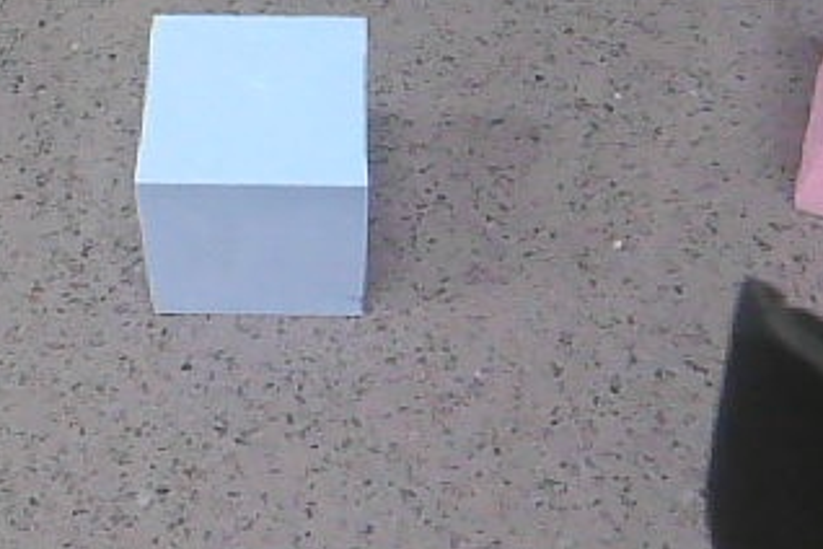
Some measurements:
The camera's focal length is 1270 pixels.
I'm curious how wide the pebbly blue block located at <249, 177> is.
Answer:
Approximately 6 cm.
